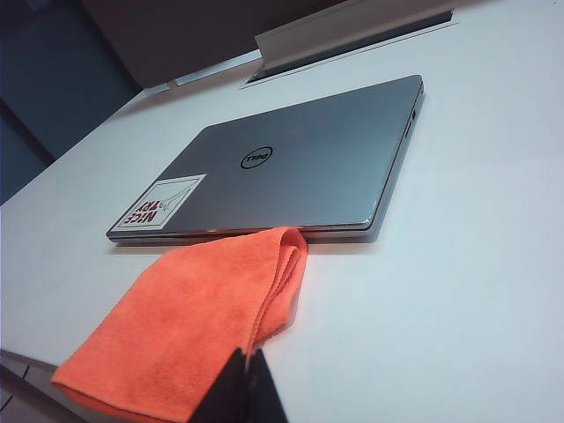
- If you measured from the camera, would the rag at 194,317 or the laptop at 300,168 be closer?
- The rag is the nearer one.
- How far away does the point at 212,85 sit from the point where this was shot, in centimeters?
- I'd estimate 86.5 cm.
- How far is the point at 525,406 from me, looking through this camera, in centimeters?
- Roughly 17.5 cm from the viewpoint.
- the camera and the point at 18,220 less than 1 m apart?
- Yes.
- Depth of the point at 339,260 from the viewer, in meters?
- Maybe 0.291 m.
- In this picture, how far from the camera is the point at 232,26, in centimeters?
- 85.3 cm.
